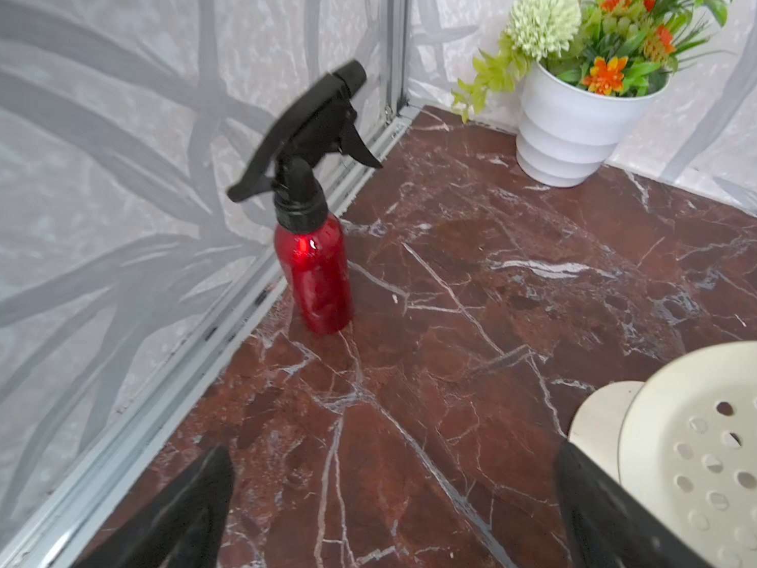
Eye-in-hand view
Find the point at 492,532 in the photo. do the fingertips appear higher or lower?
higher
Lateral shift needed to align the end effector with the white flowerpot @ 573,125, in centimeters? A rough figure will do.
right 17 cm
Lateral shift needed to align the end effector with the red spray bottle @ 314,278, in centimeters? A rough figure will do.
left 5 cm
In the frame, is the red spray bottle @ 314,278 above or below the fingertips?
above
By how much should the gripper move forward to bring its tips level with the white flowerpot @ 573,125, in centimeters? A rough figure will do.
29 cm
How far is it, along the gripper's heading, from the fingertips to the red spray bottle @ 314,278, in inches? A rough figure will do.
6 in
